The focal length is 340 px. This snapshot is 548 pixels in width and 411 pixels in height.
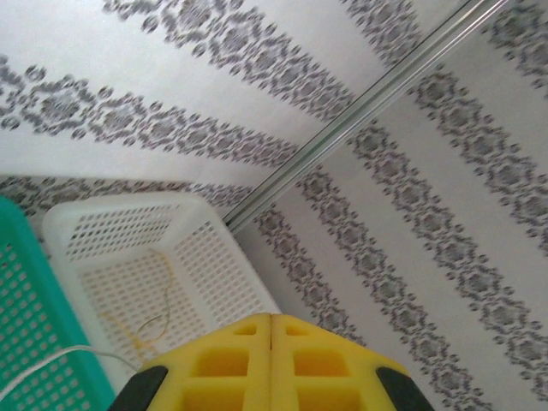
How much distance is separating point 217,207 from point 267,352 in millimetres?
640

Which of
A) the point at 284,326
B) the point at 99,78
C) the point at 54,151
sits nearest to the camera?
the point at 284,326

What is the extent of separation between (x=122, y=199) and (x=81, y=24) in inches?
8.61

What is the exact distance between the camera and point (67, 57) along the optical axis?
0.861ft

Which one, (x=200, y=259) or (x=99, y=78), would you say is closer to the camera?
(x=99, y=78)

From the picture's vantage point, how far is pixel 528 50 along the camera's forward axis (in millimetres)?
498

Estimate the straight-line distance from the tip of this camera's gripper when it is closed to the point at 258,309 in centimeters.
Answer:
43.6

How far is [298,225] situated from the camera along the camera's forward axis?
70.9cm

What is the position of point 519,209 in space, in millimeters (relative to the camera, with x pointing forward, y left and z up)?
(514, -387, -2)

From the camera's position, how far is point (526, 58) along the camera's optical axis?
500 mm

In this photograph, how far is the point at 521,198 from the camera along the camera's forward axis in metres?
0.512

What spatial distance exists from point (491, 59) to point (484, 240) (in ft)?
0.935

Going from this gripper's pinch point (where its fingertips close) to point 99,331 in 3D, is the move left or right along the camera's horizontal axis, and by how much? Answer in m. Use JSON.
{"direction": "left", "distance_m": 0.154}

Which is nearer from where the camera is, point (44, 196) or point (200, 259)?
point (44, 196)

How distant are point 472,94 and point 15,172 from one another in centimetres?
63.3

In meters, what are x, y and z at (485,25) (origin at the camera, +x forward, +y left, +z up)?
(0.522, -0.340, 0.287)

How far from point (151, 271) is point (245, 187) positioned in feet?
0.848

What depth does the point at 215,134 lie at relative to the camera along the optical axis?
0.467 meters

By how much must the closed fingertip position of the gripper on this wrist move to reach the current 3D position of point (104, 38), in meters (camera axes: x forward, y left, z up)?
(0.172, 0.132, 0.169)

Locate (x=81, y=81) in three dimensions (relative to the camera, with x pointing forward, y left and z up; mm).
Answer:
(287, 161, 109)

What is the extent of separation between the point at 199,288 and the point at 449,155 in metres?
0.466

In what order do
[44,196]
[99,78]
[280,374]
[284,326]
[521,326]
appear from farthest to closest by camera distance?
[521,326] → [44,196] → [99,78] → [284,326] → [280,374]

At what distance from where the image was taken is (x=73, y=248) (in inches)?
15.98

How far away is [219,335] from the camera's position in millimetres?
77

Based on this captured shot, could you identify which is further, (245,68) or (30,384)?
(245,68)

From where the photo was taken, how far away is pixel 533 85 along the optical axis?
49.6 cm

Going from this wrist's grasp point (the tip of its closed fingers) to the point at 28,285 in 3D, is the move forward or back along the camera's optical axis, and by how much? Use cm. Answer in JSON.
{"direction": "forward", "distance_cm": 20.6}
